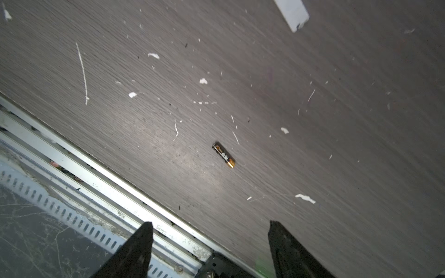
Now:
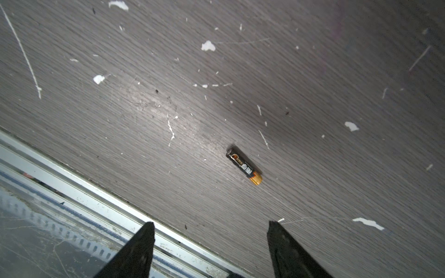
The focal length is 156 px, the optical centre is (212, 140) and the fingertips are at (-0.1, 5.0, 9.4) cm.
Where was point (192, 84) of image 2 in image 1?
[192, 101]
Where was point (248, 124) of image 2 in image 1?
[226, 127]
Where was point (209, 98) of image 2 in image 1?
[202, 110]
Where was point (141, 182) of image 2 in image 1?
[149, 169]
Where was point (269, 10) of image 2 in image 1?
[236, 66]
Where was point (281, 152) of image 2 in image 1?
[246, 146]
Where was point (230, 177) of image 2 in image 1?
[214, 164]
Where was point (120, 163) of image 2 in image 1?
[135, 153]
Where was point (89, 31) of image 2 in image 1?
[132, 67]
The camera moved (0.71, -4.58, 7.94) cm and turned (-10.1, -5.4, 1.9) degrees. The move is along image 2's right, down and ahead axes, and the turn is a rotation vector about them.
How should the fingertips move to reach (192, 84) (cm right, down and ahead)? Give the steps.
Same point in image 1: (192, 101)
Lens distortion: small
Corrected for the turn = (192, 101) rotated by (10.1, 5.4, -1.9) degrees = (204, 71)
Disparity in y = 71 - 84 = -13 px
Pixels from centre = 71 - 140 = -69 px
Depth = (focal length * move down - pixels from centre * move ahead) / disparity = (156 * (-4.58) - (-69) * 7.94) / (-13) = (-714.48 - (-547.86)) / (-13) = -166.62 / (-13) = 12.8 cm
Right of the camera ≈ -1.7 cm
Down from the camera ≈ -4.3 cm
From the fingertips = (right, down, depth) - fingertips = (-1.7, -4.3, 12.8) - (-0.1, 5.0, 9.4) = (-1.6, -9.3, 3.4) cm
Between the fingers? no
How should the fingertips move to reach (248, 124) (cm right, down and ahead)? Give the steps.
Same point in image 1: (226, 127)
Lens distortion: small
Corrected for the turn = (226, 127) rotated by (10.1, 5.4, -1.9) degrees = (241, 97)
Disparity in y = 97 - 124 = -27 px
Pixels from centre = 97 - 140 = -43 px
Depth = (focal length * move down - pixels from centre * move ahead) / disparity = (156 * (-4.58) - (-43) * 7.94) / (-27) = (-714.48 - (-341.42)) / (-27) = -373.06 / (-27) = 13.8 cm
Right of the camera = (x - centre x) * depth / focal length = (248 - 212) * 13.8 / 156 = 3.2 cm
Down from the camera = (y - centre y) * depth / focal length = (124 - 140) * 13.8 / 156 = -1.4 cm
From the fingertips = (right, down, depth) - fingertips = (3.2, -1.4, 13.8) - (-0.1, 5.0, 9.4) = (3.3, -6.4, 4.4) cm
Between the fingers? no
